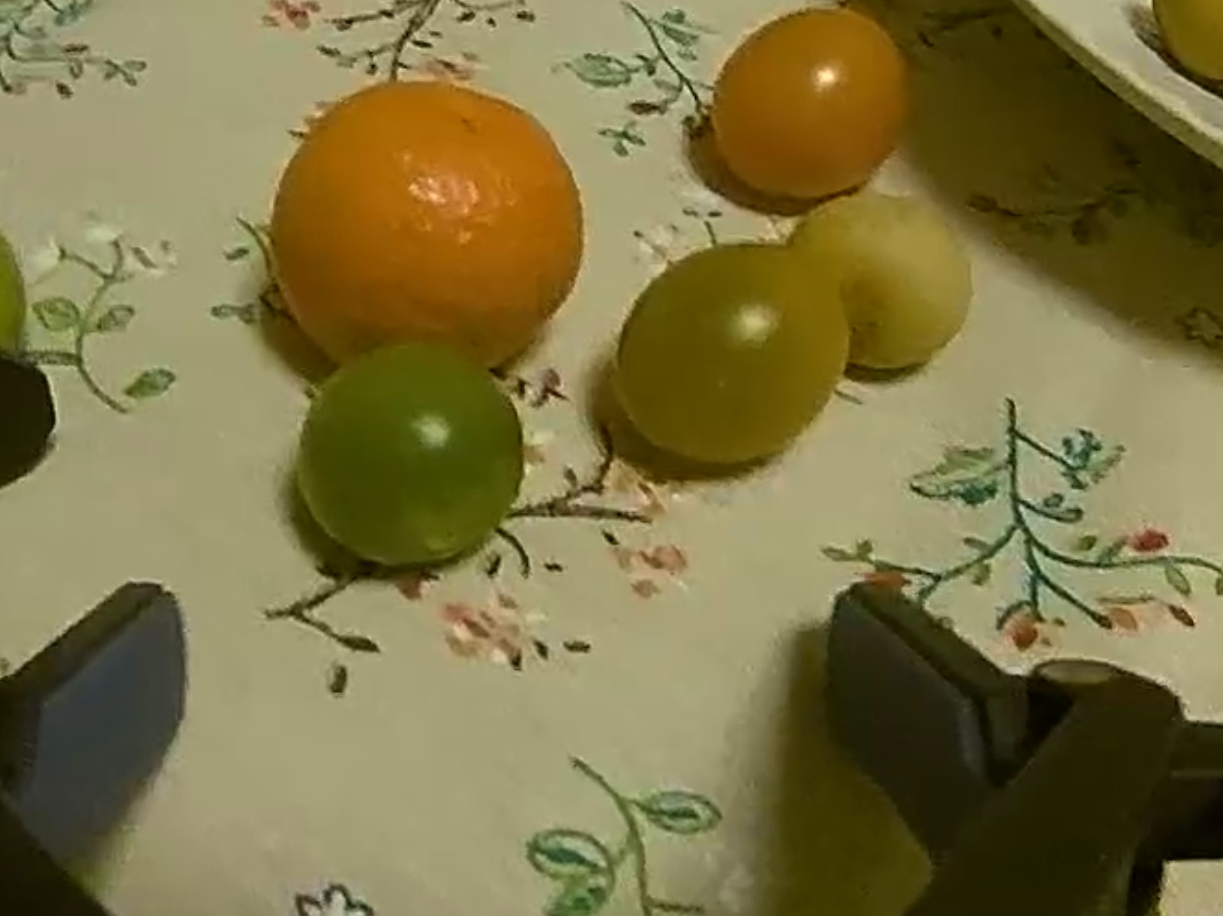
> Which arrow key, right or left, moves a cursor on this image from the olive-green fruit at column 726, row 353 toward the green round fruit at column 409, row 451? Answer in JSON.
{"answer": "left"}
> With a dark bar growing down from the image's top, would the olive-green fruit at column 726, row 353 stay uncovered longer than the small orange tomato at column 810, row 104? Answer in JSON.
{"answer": "yes"}
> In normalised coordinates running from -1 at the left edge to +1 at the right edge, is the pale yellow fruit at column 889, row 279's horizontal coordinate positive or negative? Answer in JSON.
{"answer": "positive"}
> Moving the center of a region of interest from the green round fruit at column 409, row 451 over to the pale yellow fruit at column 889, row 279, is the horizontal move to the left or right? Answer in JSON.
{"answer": "right"}
